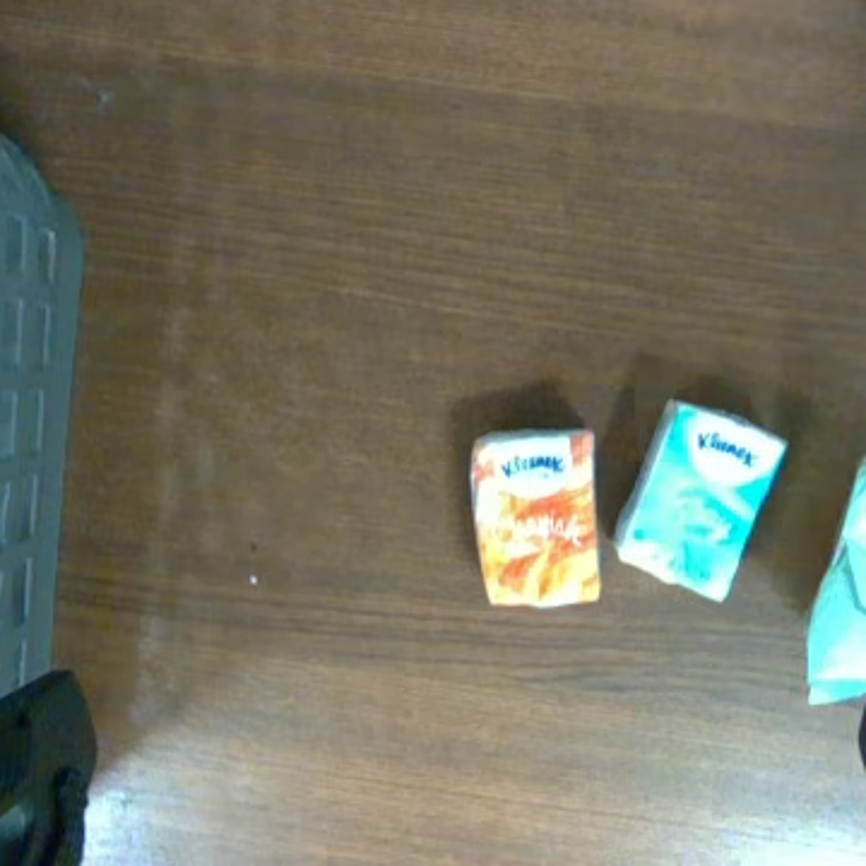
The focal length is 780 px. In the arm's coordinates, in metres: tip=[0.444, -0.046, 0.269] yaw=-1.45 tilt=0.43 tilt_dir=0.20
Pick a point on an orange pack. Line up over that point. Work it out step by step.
Orange pack: at (532, 467)
Going straight down, the gripper lands at: (504, 497)
Gap right in the picture: about 0.012 m
Gap up in the picture: about 0.014 m
Picture right, in the arm's axes = (cos(yaw), sin(yaw)) = (cos(-1.45), sin(-1.45)) = (0.121, -0.993)
Picture up, in the arm's axes = (-sin(yaw), cos(yaw)) = (0.993, 0.121)
Move = gap right * picture right + gap up * picture up = 0.012 * (0.121, -0.993) + 0.014 * (0.993, 0.121) = (0.015, -0.010) m
Target = tip + move = (0.444, -0.046) + (0.015, -0.010) = (0.459, -0.056) m
Length of the move = sqrt(0.015^2 + (-0.010)^2) = 0.018 m
Lined up before the move (within 0.02 m)? 0.018 < 0.02, so yes
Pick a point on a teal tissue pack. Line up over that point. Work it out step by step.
Teal tissue pack: at (713, 460)
Going straight down, the gripper lands at: (504, 497)
Gap right in the picture: about 0.090 m
Gap up in the picture: about 0.018 m
Picture right, in the arm's axes = (cos(yaw), sin(yaw)) = (cos(-1.45), sin(-1.45)) = (0.121, -0.993)
Picture up, in the arm's axes = (-sin(yaw), cos(yaw)) = (0.993, 0.121)
Move = gap right * picture right + gap up * picture up = 0.090 * (0.121, -0.993) + 0.018 * (0.993, 0.121) = (0.029, -0.087) m
Target = tip + move = (0.444, -0.046) + (0.029, -0.087) = (0.473, -0.133) m
Length of the move = sqrt(0.029^2 + (-0.087)^2) = 0.092 m
Lined up before the move (within 0.02 m)? 0.092 >= 0.02, so no
